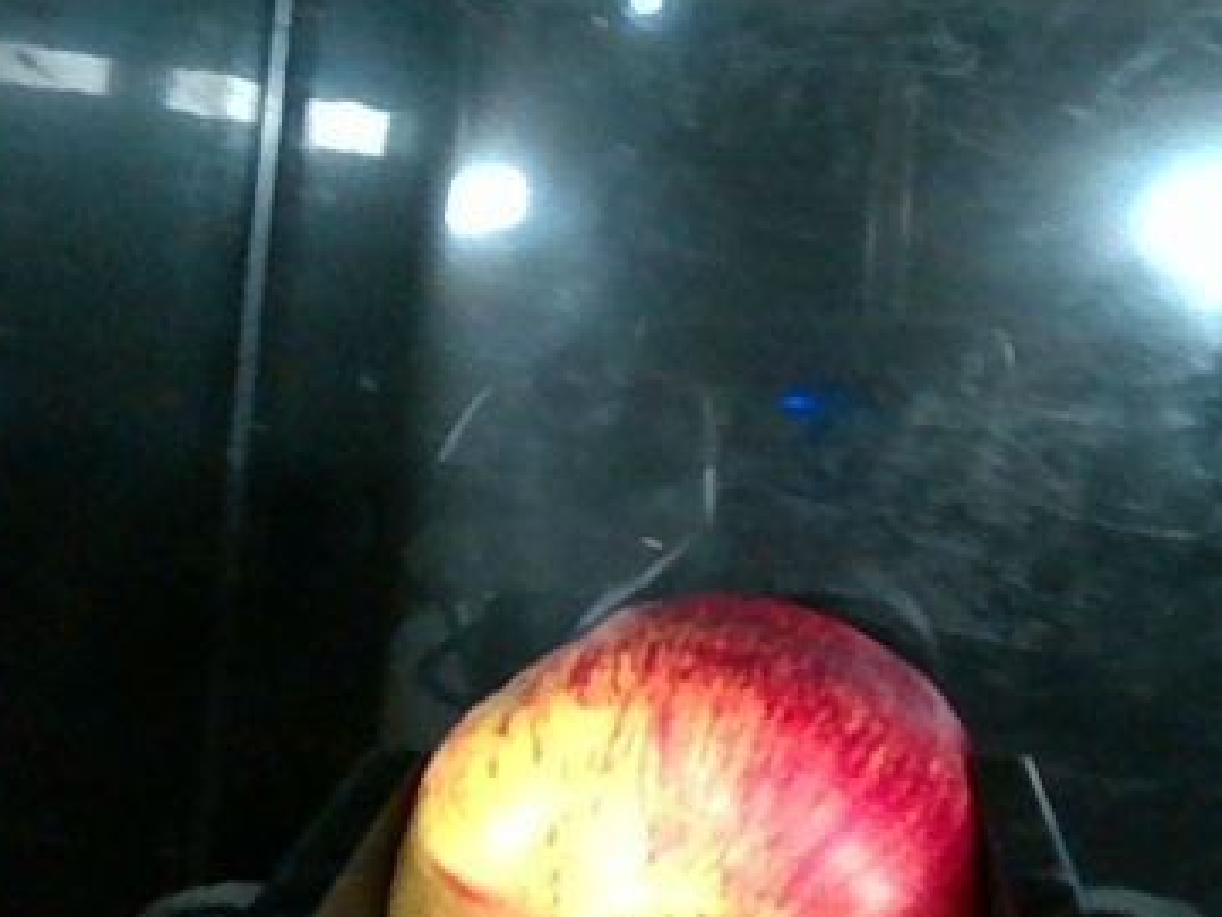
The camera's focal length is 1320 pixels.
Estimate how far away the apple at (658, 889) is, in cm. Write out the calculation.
Physical size ~ 5.8 cm
Edge pixels: (395, 889), (979, 889)
Apparent size = 979 - 395 = 584 px
Depth = focal length * physical size / apparent size = 1320 * 5.8 / 584 = 13.1 cm
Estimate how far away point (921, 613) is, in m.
0.186
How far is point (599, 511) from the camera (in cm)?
18.9
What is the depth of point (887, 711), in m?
0.139
